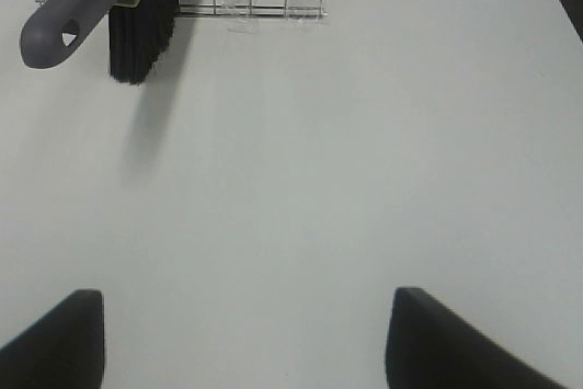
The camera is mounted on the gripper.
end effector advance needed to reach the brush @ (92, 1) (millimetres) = 277
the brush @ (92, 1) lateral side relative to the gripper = left
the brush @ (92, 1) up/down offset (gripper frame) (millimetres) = 56 up
